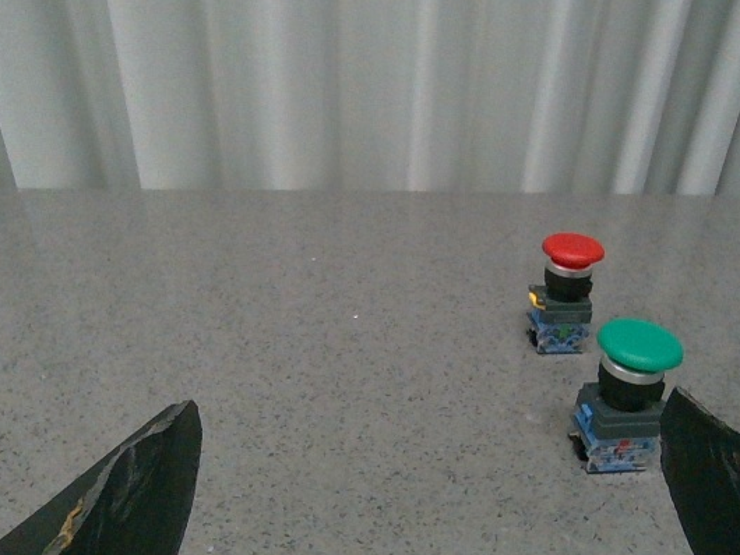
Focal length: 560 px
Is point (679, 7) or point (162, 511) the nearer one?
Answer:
point (162, 511)
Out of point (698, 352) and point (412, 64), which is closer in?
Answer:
point (698, 352)
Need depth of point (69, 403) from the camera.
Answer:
approximately 0.329 m
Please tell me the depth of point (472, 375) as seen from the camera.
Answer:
approximately 0.355 m
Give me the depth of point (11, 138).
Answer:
approximately 0.641 m
